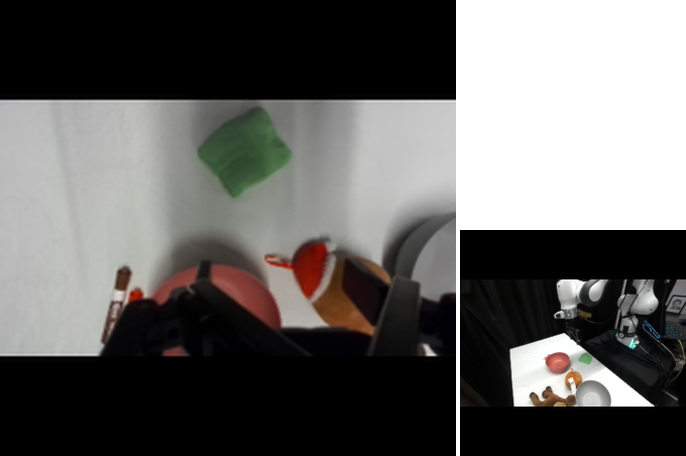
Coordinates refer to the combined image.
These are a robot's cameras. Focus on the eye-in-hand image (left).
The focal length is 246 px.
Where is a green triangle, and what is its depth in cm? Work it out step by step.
Position in the image: (245, 151)
Endpoints: (213, 173), (276, 128)
Size in the image = √((276 - 213)² + (173 - 128)²) = 77 px
Physical size ≈ 9.6 cm
Distance from the camera = focal length · physical size / size in the image = 246 · 9.6 / 77 = 30.7 cm
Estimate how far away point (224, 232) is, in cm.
34.5
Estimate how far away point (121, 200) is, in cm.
32.8
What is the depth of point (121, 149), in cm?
31.6
